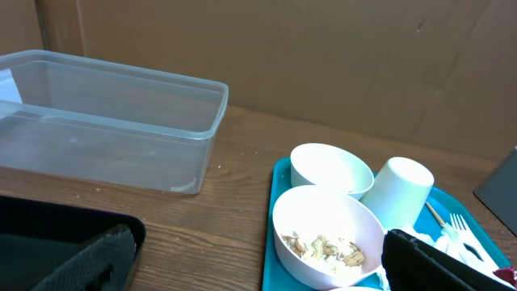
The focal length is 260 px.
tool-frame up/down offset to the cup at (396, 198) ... Down 5.0 in
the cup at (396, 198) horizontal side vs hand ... Right
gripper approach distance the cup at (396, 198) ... 7.5 in
